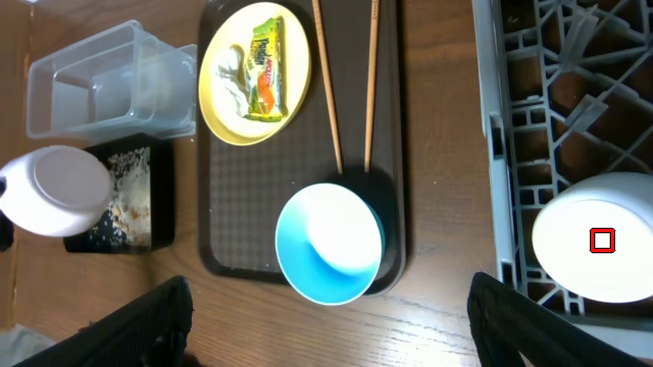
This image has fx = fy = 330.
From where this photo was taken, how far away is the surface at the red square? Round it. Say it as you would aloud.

Six inches.

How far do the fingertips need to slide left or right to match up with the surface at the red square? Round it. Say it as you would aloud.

Five inches right.

